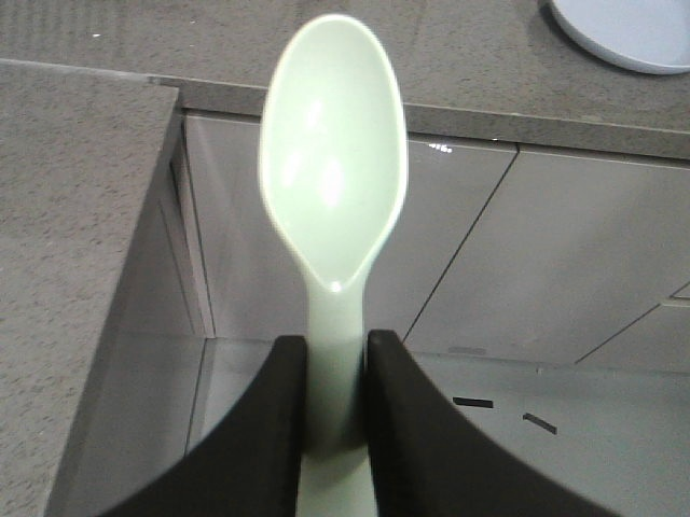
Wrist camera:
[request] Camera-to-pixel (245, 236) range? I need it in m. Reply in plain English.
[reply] 0.811 m, roughly.
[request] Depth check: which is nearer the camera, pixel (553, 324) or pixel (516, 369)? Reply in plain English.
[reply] The closer one is pixel (553, 324).
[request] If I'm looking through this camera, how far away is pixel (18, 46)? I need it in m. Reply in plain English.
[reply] Somewhere near 0.553 m.
